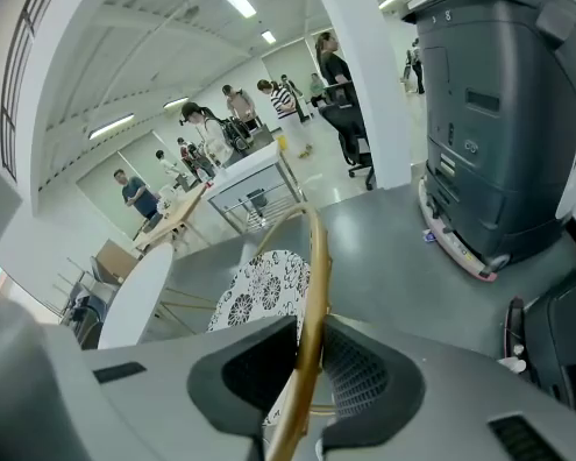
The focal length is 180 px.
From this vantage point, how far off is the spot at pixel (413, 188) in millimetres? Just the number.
1051

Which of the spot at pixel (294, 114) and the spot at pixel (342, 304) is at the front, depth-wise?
spot at pixel (342, 304)

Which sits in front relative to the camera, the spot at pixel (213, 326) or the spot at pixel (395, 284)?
spot at pixel (213, 326)

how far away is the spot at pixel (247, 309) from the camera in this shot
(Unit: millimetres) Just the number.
470

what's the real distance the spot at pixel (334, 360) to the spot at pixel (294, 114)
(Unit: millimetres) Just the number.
3617

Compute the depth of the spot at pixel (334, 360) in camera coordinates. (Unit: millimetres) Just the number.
85

